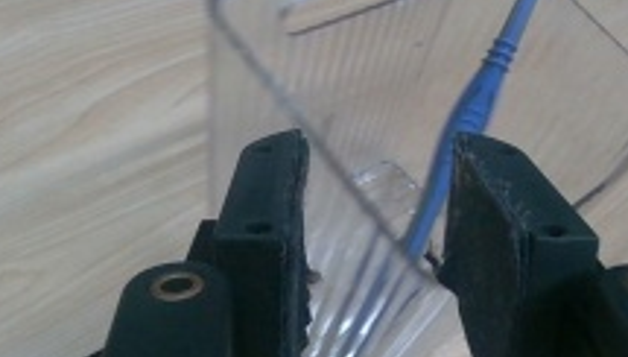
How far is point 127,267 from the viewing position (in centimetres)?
23.3

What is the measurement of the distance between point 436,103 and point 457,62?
23mm

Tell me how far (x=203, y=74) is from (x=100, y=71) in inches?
1.83

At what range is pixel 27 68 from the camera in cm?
28.4

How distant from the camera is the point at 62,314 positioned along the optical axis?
21.8 centimetres

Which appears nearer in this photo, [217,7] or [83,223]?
[217,7]

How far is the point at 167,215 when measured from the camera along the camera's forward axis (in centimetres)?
25.1

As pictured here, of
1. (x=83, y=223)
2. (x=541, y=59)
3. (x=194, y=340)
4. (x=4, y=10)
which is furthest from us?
(x=4, y=10)

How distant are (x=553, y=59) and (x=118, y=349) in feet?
0.604

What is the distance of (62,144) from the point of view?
26.2cm

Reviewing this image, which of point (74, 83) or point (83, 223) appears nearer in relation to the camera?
point (83, 223)

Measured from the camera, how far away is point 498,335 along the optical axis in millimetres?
82

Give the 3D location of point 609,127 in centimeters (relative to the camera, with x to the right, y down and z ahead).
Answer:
(9.4, -1.6, 20.0)

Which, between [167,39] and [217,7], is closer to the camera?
[217,7]

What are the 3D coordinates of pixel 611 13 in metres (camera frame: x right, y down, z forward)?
(0.194, -0.108, 0.409)

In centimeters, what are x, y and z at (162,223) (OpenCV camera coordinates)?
(-5.9, 1.8, 24.8)

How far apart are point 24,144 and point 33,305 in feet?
0.241

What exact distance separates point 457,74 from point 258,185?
171 mm

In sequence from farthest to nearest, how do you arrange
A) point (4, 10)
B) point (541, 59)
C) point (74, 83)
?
point (4, 10) → point (74, 83) → point (541, 59)

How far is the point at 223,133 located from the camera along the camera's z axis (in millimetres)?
177

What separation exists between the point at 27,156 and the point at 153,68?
0.073 m

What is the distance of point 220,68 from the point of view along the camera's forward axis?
0.526ft

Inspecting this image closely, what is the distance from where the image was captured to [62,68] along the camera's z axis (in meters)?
0.288
